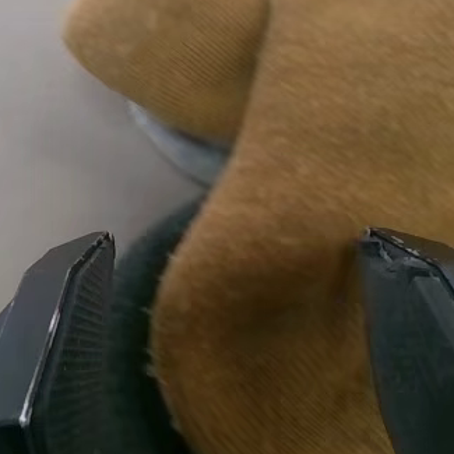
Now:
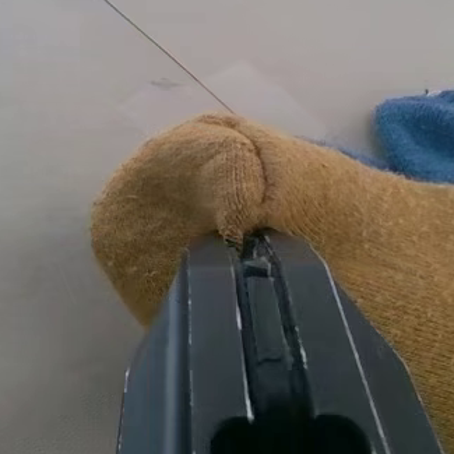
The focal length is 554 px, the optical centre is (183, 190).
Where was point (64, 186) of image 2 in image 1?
[47, 57]
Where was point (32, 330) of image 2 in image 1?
[54, 149]
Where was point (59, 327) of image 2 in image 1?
[73, 142]
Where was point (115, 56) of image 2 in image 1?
out of view
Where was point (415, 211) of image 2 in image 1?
out of view
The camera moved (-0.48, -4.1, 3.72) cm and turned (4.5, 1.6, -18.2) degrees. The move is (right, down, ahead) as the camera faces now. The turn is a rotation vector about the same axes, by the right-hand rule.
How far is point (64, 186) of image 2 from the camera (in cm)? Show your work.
Same point in image 1: (47, 57)
Lens distortion: small
Without the rotation = (47, 57) rotated by (-4.5, -1.6, 18.2) degrees = (75, 63)
Disparity in y = 63 - 186 = -123 px
Pixels from centre = 63 - 190 = -127 px
Depth = (focal length * move down - pixels from centre * move ahead) / disparity = (554 * (-4.1) - (-127) * 3.72) / (-123) = (-2271.4 - (-472.44)) / (-123) = -1798.96 / (-123) = 14.6 cm
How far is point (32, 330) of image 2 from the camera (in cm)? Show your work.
Same point in image 1: (54, 149)
Lens distortion: small
Without the rotation = (54, 149) rotated by (-4.5, -1.6, 18.2) degrees = (51, 151)
Disparity in y = 151 - 330 = -179 px
Pixels from centre = 151 - 190 = -39 px
Depth = (focal length * move down - pixels from centre * move ahead) / disparity = (554 * (-4.1) - (-39) * 3.72) / (-179) = (-2271.4 - (-145.08)) / (-179) = -2126.32 / (-179) = 11.9 cm
